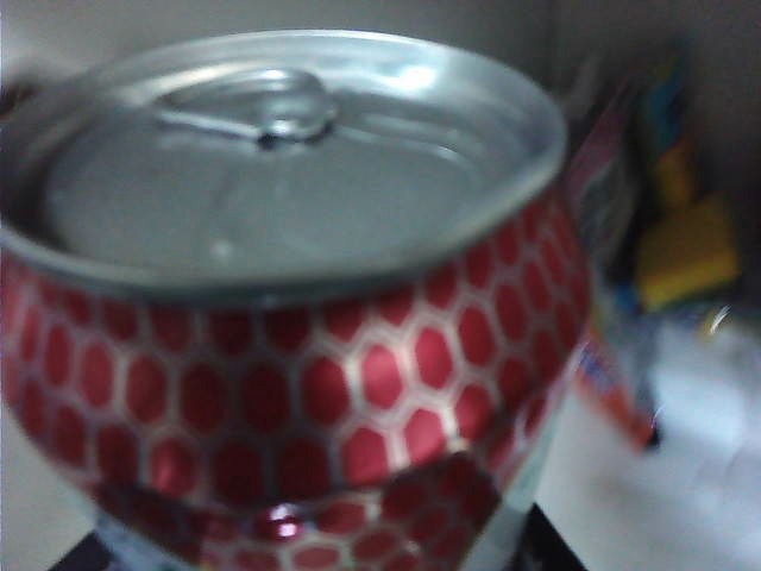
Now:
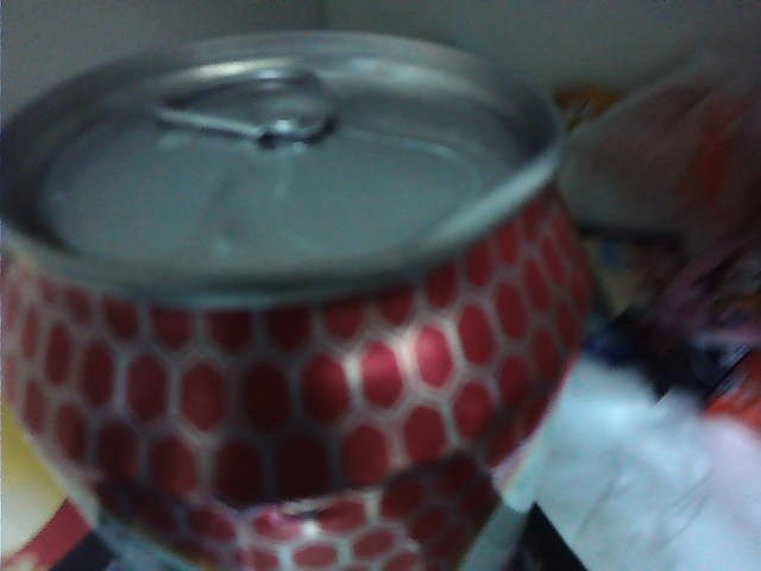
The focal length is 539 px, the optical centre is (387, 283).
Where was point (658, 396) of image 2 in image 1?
out of view
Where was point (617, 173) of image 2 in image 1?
out of view
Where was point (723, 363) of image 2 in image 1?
out of view
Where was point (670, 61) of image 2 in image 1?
out of view
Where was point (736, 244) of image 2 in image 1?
out of view
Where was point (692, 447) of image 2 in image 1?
out of view
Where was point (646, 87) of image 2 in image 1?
out of view
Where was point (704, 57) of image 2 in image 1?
out of view
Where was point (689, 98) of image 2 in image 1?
out of view
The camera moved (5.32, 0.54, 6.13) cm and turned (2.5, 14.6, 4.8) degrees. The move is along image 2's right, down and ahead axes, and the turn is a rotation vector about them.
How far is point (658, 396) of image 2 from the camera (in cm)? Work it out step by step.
In image 1: out of view, so can't triangulate
Estimated depth ≈ 34.0 cm
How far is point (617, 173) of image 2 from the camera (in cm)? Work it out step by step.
In image 1: out of view, so can't triangulate
Estimated depth ≈ 46.0 cm
